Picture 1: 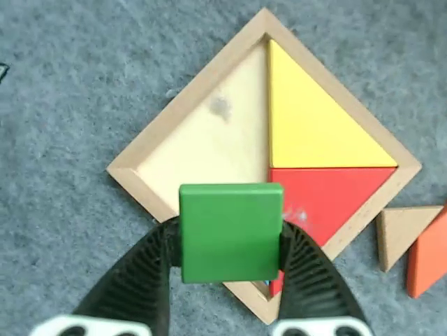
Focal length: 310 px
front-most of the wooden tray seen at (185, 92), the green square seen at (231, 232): the green square
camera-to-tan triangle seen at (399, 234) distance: 17.0 centimetres
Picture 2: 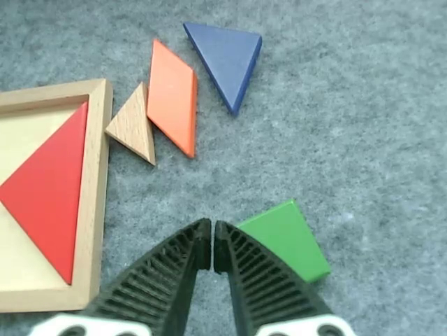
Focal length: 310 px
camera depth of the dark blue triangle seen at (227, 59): 16.7 centimetres
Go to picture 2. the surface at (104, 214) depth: 16.2 centimetres
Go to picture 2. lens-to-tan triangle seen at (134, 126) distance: 16.5 centimetres
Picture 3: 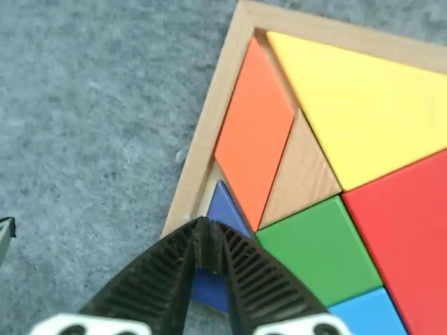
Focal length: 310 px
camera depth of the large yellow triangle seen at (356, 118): 11.4 centimetres
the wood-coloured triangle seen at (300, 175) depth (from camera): 12.0 centimetres
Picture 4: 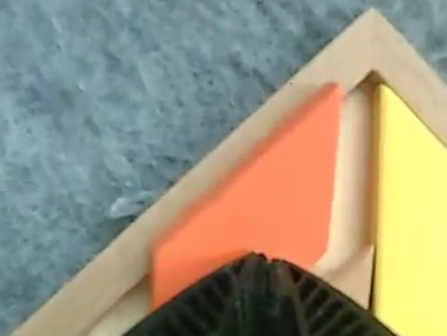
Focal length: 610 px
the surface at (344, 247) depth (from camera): 12.9 centimetres
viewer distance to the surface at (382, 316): 12.2 centimetres
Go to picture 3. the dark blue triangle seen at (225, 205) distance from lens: 12.8 centimetres
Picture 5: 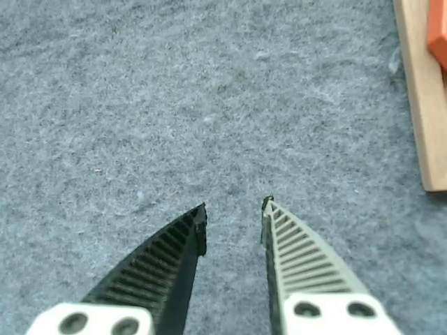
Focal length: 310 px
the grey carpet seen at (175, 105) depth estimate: 15.4 centimetres
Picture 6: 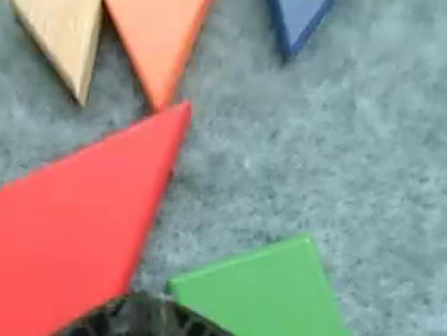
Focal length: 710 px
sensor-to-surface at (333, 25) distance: 18.9 centimetres
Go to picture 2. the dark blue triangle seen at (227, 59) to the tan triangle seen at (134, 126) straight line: 6.0 centimetres
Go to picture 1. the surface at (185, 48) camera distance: 17.5 centimetres
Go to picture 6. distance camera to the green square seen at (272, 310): 15.9 centimetres
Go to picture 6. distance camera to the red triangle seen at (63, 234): 15.9 centimetres
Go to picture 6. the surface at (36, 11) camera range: 17.4 centimetres
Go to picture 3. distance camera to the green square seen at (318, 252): 11.6 centimetres
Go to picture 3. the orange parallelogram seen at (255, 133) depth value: 12.4 centimetres
